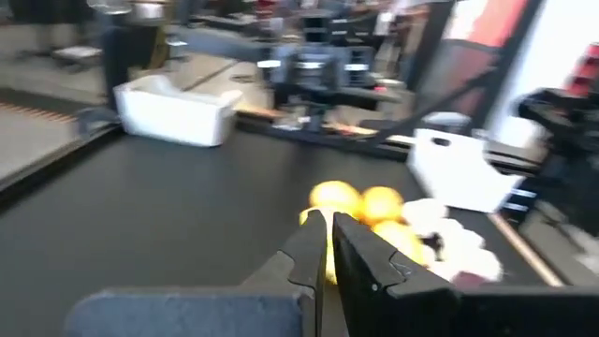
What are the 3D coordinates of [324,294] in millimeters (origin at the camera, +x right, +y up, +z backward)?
(24, -133, -330)

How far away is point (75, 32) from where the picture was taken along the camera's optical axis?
3.752 metres

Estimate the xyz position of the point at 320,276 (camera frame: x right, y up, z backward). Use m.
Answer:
(0.004, -0.023, -0.066)

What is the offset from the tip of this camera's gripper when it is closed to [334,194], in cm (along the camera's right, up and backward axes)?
(3.5, -1.1, -31.4)

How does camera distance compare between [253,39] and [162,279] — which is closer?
[162,279]

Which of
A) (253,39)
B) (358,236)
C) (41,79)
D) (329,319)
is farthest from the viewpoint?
(41,79)

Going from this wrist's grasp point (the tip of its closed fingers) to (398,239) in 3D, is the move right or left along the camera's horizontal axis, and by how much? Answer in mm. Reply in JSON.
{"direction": "right", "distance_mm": 102}

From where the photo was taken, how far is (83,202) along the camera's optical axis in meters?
0.384

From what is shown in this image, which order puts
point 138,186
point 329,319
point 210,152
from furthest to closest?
point 210,152 → point 138,186 → point 329,319

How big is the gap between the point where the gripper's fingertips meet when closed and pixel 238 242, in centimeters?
28.9

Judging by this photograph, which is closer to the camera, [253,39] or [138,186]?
[138,186]

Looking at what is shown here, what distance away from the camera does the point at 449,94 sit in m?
0.669

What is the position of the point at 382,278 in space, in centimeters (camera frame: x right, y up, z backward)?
(1.6, -2.1, -6.1)

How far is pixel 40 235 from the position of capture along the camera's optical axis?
1.070 feet

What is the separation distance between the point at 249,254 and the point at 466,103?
59.2 centimetres

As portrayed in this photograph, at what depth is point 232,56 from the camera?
98.0cm

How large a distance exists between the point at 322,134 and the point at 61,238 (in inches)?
20.16

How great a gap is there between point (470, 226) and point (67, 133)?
2771 mm

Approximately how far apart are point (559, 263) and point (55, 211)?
2.340 feet

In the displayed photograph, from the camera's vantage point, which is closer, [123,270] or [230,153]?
[123,270]

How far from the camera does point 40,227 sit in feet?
1.099

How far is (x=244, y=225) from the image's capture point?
1.333 ft

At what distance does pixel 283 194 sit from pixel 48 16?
4.745m

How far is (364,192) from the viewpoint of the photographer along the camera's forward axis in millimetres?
545

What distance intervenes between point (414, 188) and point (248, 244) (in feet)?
1.207

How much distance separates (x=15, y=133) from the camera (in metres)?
2.165

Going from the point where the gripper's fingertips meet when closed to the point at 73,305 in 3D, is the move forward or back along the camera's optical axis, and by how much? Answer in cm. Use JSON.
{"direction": "forward", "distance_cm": 15.8}
